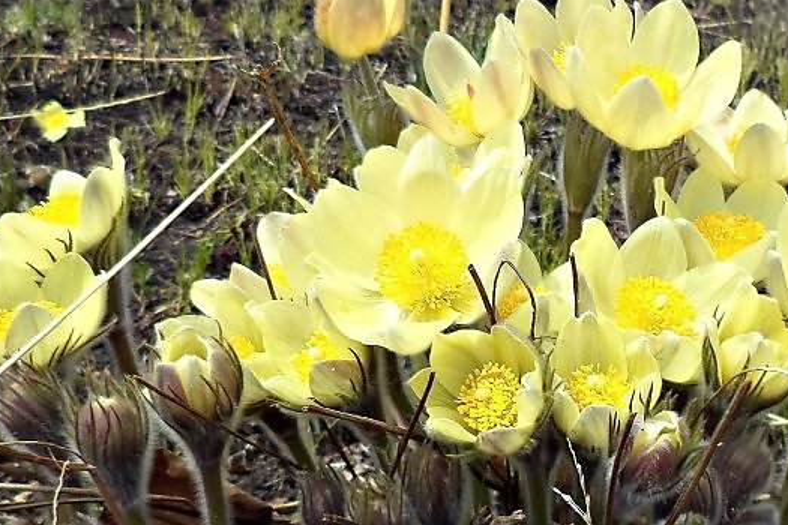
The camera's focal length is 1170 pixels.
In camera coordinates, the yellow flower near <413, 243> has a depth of 29.7 cm.
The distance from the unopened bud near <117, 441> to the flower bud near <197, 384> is 2.6 cm.
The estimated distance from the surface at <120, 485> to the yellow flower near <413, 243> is 9.9 cm.
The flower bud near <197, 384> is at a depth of 29.3 cm.
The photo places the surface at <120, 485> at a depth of 30.5 cm.
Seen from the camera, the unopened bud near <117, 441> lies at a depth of 29.7 cm.
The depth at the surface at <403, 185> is 30.1 cm.
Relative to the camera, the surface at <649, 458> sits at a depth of 27.5 cm.
